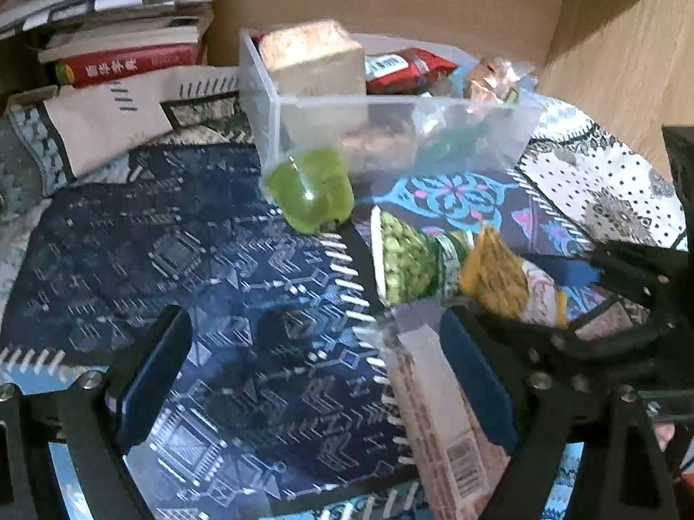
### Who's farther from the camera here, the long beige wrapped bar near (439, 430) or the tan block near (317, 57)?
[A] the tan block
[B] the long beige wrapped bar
A

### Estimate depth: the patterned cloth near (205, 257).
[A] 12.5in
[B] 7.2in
B

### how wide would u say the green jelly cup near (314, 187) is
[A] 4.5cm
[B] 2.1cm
A

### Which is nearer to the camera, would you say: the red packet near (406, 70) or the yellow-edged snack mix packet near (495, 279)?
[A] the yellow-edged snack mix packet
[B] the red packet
A

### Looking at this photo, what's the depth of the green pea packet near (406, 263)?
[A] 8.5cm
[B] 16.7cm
B

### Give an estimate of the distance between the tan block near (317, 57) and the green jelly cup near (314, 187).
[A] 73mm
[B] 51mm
A

